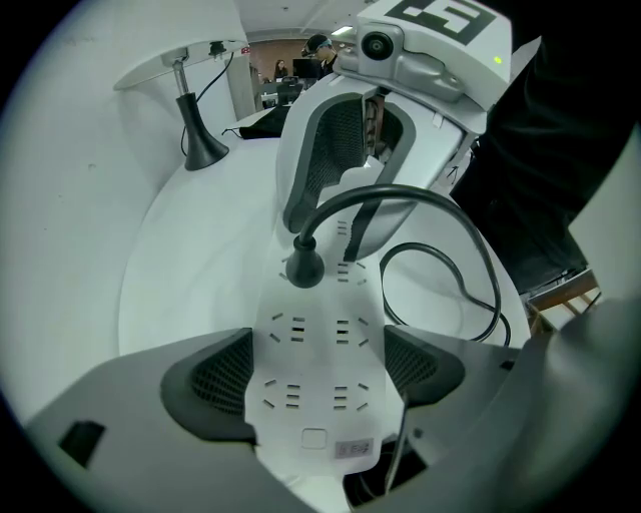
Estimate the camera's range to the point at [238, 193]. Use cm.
18.5

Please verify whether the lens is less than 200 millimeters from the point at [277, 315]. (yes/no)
yes

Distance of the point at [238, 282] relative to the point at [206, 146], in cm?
27.7

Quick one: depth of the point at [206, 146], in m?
0.204

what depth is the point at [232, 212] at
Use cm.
16.8

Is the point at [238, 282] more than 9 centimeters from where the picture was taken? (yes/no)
yes

